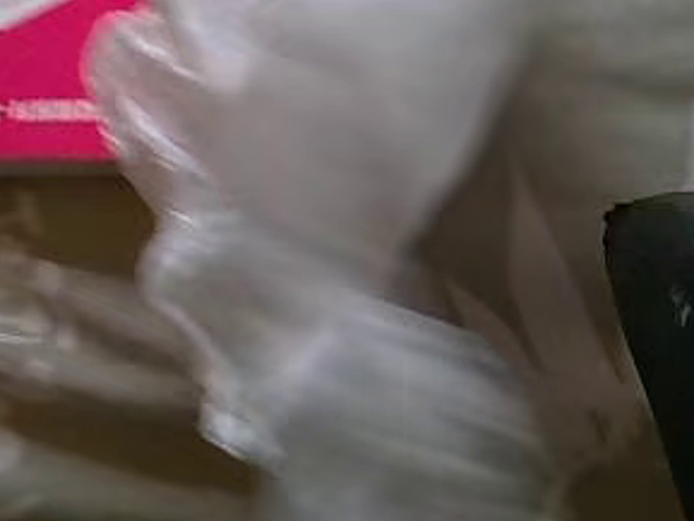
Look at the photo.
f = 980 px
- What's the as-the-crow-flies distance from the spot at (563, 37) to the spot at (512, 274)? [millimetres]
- About 36 mm, straight-line.
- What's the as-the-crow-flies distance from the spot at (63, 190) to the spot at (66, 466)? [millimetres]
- About 53 mm, straight-line.
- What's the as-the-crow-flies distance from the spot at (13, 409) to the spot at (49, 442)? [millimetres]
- About 9 mm, straight-line.
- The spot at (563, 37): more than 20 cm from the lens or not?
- no
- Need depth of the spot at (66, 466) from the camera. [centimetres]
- About 18.3 cm.
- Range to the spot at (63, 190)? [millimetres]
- Its depth is about 166 mm.
